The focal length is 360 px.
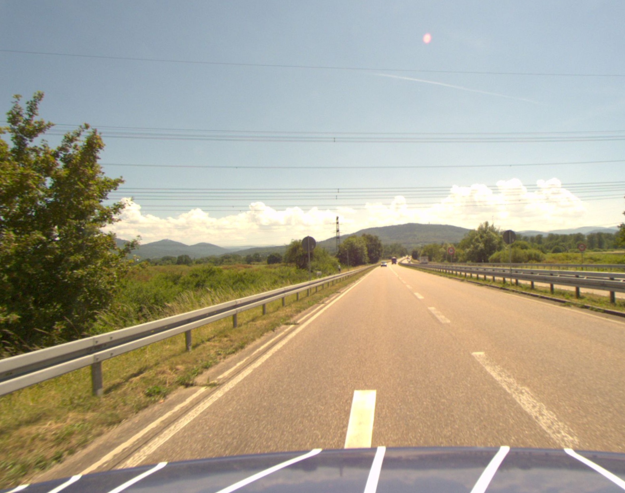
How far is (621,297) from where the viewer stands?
9.90 metres

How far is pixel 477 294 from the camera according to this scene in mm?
13418

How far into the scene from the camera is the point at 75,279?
8.15 m

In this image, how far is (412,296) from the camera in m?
14.0

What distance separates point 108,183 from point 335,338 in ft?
21.5

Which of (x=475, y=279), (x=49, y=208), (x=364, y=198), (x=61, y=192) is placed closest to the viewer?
(x=61, y=192)

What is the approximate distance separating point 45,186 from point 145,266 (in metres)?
2.35

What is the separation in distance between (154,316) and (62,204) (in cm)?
1807

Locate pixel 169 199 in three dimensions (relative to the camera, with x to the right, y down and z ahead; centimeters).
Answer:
(-1744, -593, 5229)

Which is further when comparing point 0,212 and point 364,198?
point 364,198

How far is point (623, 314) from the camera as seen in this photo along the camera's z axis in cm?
748

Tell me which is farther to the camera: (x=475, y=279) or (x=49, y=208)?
(x=475, y=279)

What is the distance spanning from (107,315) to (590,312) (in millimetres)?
11847

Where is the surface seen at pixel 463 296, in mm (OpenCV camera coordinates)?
(5986, 1931, 13256)

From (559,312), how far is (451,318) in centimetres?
303

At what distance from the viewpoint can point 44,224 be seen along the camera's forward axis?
8566mm

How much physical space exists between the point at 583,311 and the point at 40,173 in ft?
41.5

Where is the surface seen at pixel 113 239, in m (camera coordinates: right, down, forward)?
(-5.02, -0.14, 10.91)

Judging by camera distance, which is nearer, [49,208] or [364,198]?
[49,208]

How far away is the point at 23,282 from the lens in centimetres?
806

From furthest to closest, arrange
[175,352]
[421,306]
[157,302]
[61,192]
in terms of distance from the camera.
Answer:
[157,302] → [421,306] → [61,192] → [175,352]

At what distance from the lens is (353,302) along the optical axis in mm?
14679

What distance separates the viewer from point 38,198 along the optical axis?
8.45 m
